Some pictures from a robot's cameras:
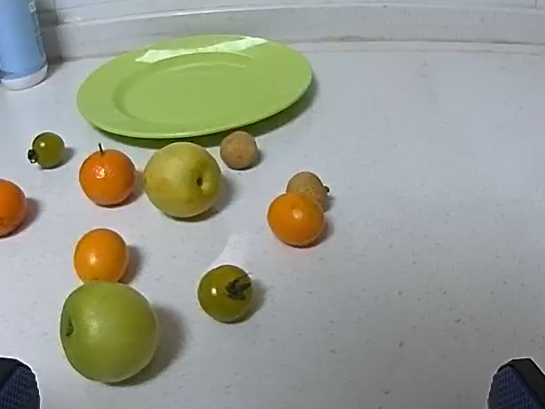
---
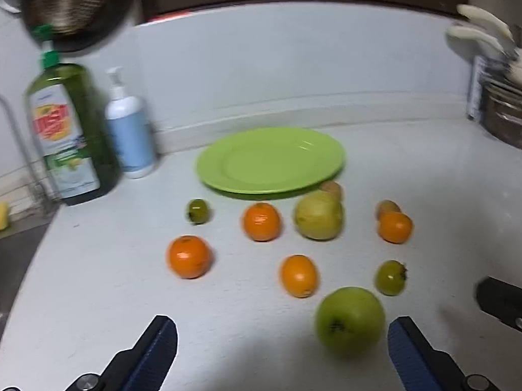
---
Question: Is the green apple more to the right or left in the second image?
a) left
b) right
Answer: b

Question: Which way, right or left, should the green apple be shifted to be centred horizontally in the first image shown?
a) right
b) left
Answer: a

